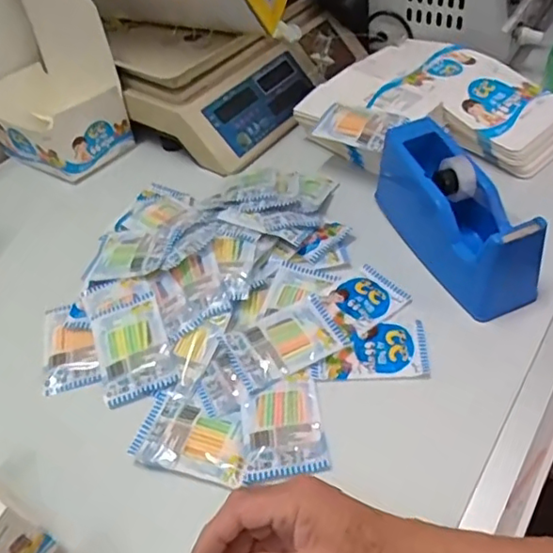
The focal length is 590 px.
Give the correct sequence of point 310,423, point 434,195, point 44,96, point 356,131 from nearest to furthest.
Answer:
point 310,423, point 434,195, point 356,131, point 44,96

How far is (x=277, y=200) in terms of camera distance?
638 millimetres

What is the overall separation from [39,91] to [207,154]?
0.267 meters

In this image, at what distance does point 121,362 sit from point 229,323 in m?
0.102

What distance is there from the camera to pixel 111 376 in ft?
1.760

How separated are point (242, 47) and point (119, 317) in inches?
15.43

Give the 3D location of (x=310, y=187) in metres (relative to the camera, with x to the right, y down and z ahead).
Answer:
(0.040, -0.102, 0.674)

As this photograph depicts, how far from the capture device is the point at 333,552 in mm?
349

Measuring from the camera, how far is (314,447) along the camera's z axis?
1.548 ft

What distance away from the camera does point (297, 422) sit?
486 millimetres

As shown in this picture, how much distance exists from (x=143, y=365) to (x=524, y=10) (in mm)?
702

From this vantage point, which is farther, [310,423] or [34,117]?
[34,117]

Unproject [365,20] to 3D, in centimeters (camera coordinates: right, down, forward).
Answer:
(13.3, -38.2, 86.6)

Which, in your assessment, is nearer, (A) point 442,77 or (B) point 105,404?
(B) point 105,404

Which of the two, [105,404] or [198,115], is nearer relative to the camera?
[105,404]

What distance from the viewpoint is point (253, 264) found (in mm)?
589

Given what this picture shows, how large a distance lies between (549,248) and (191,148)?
462 millimetres

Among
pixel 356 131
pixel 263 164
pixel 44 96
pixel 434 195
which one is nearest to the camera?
pixel 434 195

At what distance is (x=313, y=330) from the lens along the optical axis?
534 mm

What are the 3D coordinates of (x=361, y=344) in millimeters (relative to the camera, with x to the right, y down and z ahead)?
(77, 61, 527)

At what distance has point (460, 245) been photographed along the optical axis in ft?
1.810

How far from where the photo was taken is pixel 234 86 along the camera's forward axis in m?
0.754

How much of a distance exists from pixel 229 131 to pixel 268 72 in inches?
4.58
